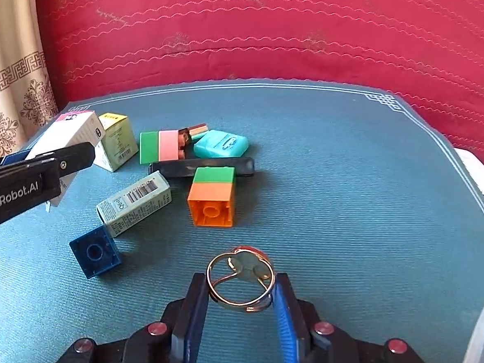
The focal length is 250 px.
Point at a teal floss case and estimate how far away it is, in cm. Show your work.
Pixel: (218, 144)
Edges: (194, 144), (248, 142)
Apparent size = √((248 − 194)² + (144 − 142)²) = 54 px
True size ≈ 5.7 cm
Depth = focal length × true size ÷ apparent size = 250 × 5.7 ÷ 54 = 26.4 cm
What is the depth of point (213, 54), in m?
0.476
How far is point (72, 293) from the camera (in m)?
0.162
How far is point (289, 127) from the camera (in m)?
0.308
